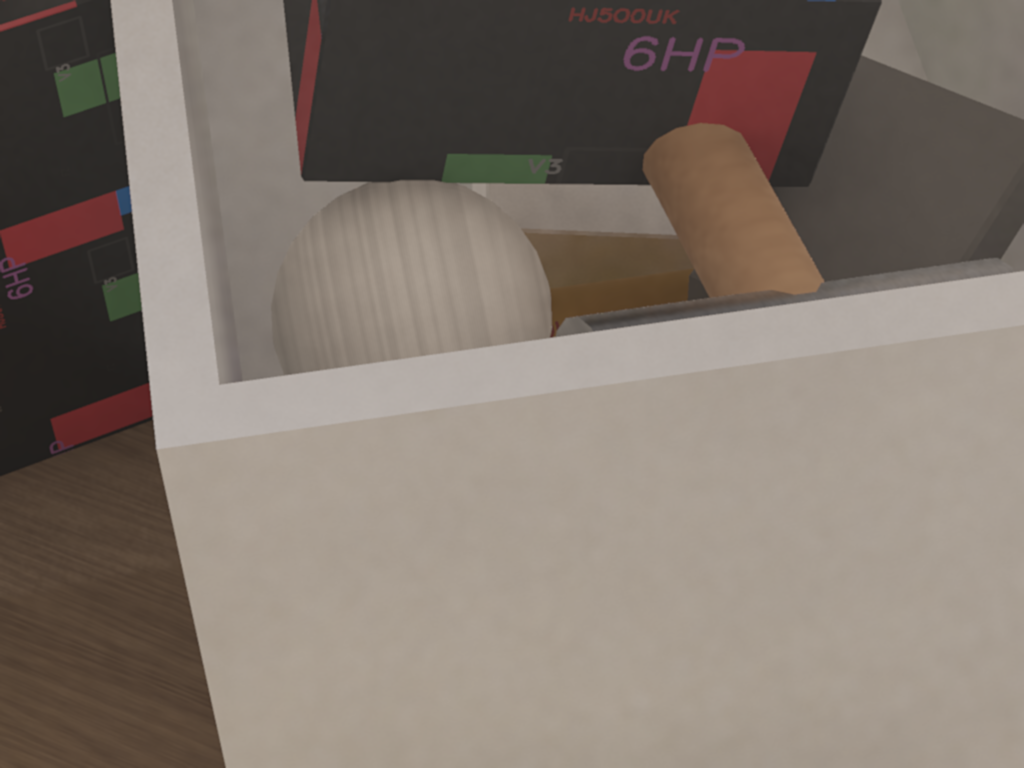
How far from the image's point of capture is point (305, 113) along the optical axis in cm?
57.6

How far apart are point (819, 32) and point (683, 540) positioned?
123mm

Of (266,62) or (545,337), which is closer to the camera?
(545,337)

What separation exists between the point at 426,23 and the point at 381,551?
0.119 metres

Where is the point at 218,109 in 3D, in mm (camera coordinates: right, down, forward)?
(-96, -90, 820)

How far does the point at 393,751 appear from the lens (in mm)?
576

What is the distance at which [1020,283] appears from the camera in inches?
19.36

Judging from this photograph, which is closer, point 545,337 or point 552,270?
point 545,337

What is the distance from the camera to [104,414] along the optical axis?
2.405 feet

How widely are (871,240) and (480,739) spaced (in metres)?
0.154

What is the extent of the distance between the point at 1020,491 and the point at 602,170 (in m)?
0.129

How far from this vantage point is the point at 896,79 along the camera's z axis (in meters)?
0.646

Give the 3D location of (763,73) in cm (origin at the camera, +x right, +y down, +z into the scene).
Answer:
(5.7, -7.1, 57.5)

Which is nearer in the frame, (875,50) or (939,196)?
(939,196)

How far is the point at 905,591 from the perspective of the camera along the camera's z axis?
55.8 cm

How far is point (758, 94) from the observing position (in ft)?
1.904

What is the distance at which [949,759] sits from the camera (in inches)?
24.65
